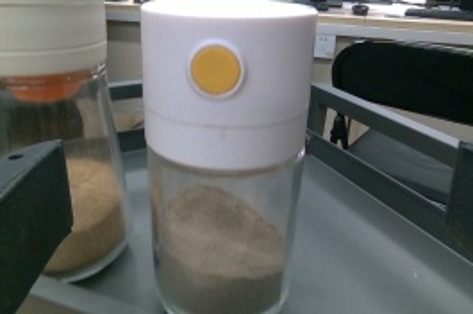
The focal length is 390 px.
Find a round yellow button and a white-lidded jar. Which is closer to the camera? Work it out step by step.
Round yellow button: pixel (216, 66), depth ≈ 13.4 cm
White-lidded jar: pixel (29, 13), depth ≈ 17.0 cm
Depths: 13.4 < 17.0
Closer to the camera: round yellow button
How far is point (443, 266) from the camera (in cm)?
23.9
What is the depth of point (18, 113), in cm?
18.0
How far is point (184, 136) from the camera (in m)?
0.146
